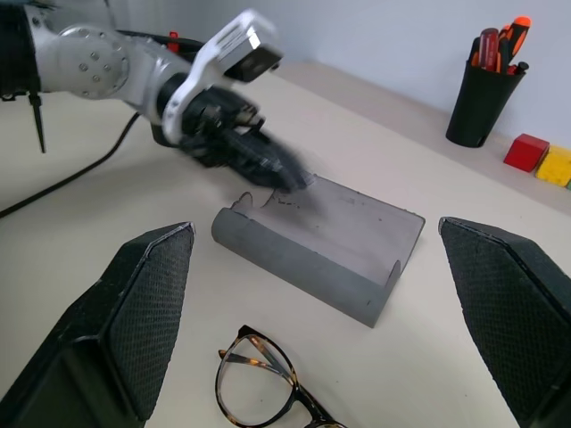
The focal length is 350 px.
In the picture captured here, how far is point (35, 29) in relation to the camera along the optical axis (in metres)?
0.240

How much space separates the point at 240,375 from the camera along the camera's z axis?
216 millimetres

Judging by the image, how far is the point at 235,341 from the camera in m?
0.225

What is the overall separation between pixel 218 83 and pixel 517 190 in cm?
39.3

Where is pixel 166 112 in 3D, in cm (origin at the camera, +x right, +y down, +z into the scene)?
(-9.5, -8.4, 28.5)

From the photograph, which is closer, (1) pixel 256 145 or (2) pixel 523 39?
(1) pixel 256 145

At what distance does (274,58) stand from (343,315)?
0.204m

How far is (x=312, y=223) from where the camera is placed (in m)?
0.341

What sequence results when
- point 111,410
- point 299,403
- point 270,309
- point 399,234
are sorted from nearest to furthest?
point 111,410 < point 299,403 < point 270,309 < point 399,234

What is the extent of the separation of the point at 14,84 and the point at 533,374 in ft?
1.065

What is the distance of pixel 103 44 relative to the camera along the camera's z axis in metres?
0.264

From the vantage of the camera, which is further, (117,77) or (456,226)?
(117,77)

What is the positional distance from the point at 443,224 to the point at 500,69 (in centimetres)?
51.0

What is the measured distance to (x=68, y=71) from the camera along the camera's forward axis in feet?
0.851

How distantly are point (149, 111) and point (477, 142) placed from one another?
0.486 meters

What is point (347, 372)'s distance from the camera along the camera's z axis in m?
0.224

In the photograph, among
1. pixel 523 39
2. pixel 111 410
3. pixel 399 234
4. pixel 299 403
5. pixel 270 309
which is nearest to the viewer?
pixel 111 410

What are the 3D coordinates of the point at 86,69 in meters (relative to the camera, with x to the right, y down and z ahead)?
(-0.150, -0.112, 0.266)

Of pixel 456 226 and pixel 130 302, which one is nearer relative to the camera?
pixel 130 302

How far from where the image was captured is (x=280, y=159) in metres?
0.274

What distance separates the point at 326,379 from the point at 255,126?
7.80 inches

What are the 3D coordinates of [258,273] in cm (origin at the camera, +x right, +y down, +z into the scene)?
(-2.0, 4.7, 28.8)

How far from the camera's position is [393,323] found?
0.259 meters
